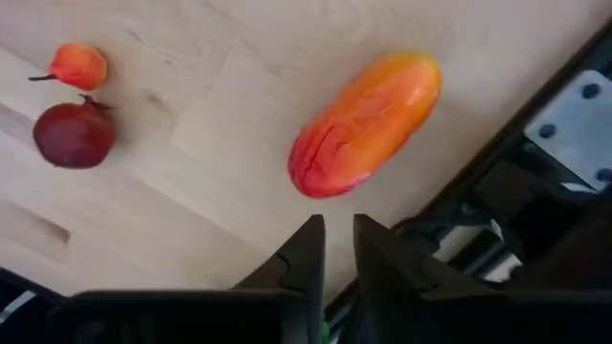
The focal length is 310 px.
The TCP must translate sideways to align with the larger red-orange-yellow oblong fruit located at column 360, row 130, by 0.021 metres right.
